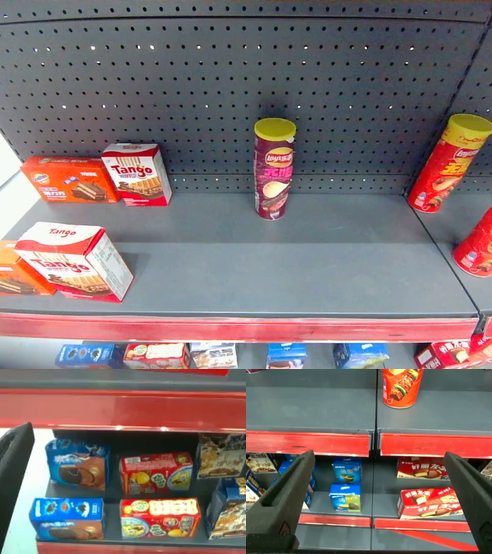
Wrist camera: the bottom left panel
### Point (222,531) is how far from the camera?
0.542 m

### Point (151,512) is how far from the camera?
0.527 m

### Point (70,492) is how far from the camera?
0.622 m

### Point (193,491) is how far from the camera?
0.605 m

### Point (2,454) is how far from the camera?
0.106 m

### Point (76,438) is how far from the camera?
0.605 m

